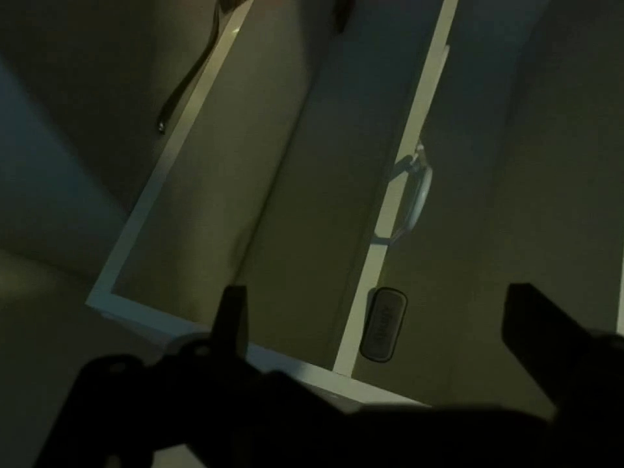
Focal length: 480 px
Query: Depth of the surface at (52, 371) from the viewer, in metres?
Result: Close to 0.597 metres.
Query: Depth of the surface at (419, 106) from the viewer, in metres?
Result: Close to 0.410 metres.
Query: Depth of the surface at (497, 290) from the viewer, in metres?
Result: Close to 0.620 metres.
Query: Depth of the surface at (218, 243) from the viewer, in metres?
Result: Close to 0.589 metres.
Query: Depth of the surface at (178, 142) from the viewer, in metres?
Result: Close to 0.390 metres.
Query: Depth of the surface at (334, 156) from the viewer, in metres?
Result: Close to 0.840 metres.
